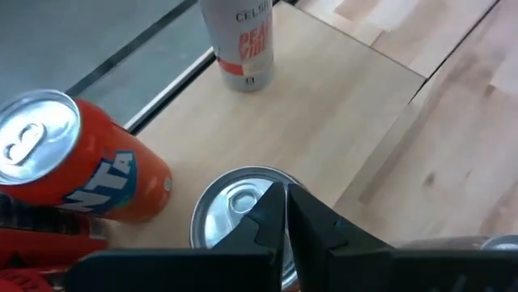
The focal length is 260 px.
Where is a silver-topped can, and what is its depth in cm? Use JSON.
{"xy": [238, 19], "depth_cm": 19.0}
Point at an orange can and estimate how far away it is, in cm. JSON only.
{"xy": [79, 167], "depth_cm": 13.6}
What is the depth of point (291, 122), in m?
0.264
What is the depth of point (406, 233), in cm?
26.1
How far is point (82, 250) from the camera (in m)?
0.193
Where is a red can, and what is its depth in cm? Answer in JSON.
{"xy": [49, 235], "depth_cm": 16.6}
